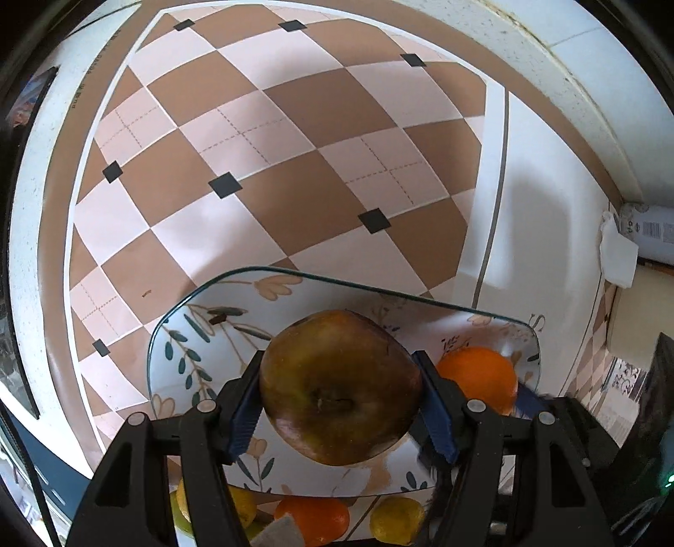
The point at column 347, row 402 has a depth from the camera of 0.08 metres.
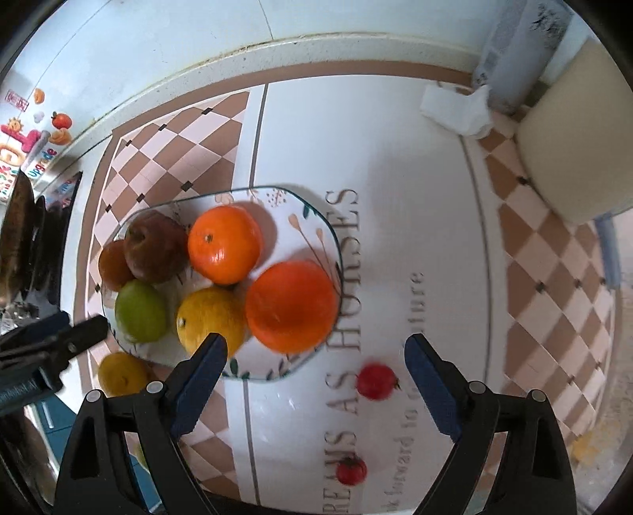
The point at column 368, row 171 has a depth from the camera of 0.21 metres.
